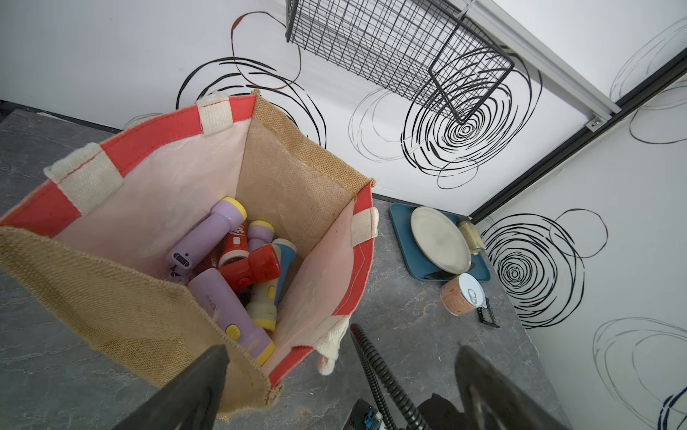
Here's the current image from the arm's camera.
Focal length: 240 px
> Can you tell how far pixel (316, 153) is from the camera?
29.6 centimetres.
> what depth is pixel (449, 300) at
55.9 centimetres.
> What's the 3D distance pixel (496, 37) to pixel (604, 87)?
35.8 centimetres.
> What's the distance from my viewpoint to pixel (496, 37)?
40.5 centimetres.
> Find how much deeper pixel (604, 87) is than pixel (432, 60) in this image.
7.7 centimetres.
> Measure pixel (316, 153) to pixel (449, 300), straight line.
46.2 centimetres.
